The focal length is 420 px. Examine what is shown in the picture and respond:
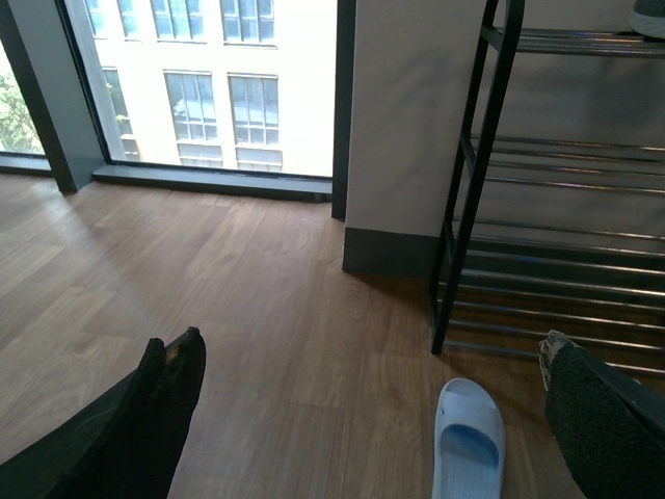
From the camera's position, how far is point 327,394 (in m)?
0.69

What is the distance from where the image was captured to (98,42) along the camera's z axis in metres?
1.34

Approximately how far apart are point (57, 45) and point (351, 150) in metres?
1.04

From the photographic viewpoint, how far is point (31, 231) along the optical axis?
3.620 feet

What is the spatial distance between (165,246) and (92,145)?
2.077ft

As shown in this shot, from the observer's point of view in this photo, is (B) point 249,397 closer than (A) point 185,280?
Yes

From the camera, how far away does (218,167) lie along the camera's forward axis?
1.46 m

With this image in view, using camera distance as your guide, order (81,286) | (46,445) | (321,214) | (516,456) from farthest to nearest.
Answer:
(321,214) → (81,286) → (516,456) → (46,445)

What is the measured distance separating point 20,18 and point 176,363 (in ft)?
4.79

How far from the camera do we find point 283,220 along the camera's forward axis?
3.813 ft

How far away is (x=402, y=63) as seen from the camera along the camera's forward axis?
0.67 metres

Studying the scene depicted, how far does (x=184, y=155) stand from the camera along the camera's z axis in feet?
4.92

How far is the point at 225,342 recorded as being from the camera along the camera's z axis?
2.540ft

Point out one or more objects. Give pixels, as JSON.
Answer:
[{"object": "pale wall", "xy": [410, 125]}, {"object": "big window", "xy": [209, 84]}]

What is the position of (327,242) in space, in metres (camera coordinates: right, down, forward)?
(-0.012, -0.031, 1.066)

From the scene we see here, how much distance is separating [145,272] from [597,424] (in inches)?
39.32

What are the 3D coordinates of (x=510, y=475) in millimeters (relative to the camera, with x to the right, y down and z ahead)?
(252, 311, 580)
